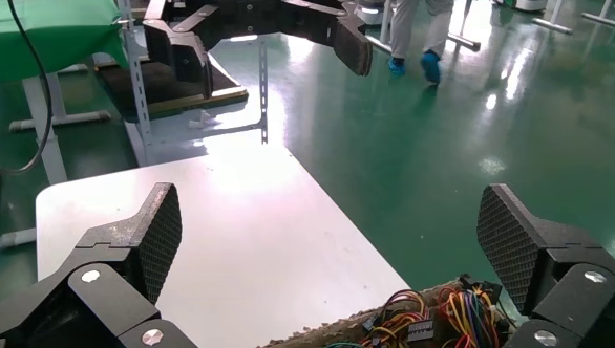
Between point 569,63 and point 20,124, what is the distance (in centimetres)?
374.9

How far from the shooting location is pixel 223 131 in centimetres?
175.8

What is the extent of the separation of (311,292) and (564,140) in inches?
92.35

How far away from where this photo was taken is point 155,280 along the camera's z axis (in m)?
0.120

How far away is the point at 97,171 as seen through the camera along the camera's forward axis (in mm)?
2028

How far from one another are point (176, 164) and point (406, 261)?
39.67 inches

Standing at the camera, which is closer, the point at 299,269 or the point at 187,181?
the point at 299,269

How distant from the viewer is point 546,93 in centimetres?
307.5

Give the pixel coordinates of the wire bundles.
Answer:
(433, 330)

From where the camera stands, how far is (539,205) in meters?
2.078

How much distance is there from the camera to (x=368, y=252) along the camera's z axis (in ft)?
2.764

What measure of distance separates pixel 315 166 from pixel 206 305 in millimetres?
1553

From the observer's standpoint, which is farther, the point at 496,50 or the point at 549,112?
the point at 496,50

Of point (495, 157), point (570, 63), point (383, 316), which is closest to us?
point (383, 316)

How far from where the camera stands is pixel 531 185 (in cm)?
220.8

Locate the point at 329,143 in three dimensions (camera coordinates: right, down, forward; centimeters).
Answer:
(11.2, -16.4, 242.2)

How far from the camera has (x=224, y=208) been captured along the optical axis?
92.8cm

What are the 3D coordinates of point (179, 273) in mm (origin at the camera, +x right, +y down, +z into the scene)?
(-218, 169, 778)
